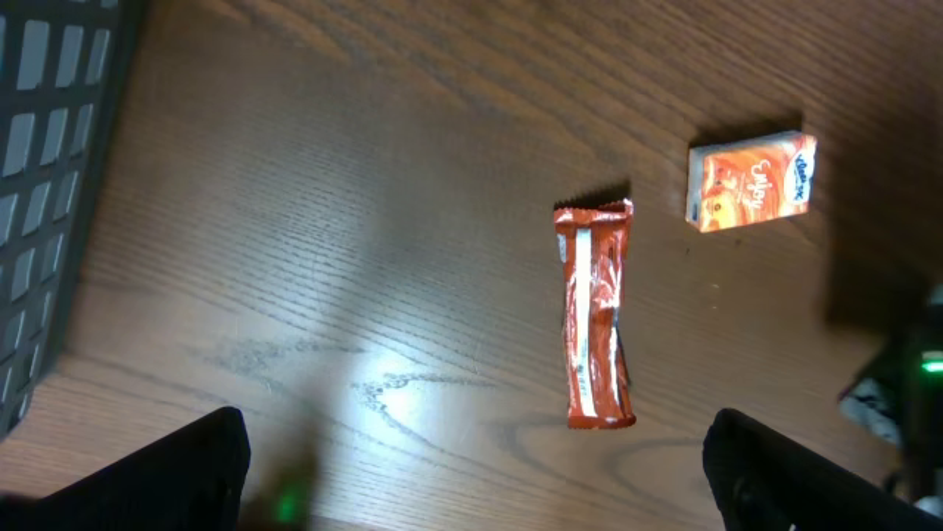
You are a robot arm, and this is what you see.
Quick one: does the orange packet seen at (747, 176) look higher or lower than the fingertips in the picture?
higher
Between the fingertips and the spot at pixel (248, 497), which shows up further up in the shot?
the fingertips
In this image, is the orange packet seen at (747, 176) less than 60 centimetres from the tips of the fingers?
yes
